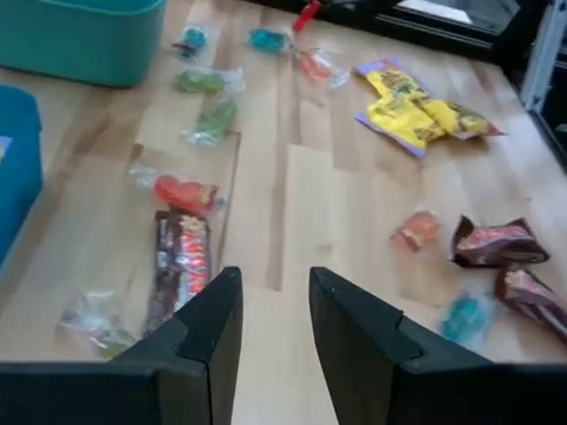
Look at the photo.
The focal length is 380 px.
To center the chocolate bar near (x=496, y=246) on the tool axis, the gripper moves 0.188 metres to the right and 0.067 metres down.
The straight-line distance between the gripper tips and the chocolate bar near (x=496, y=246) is 0.265 metres.
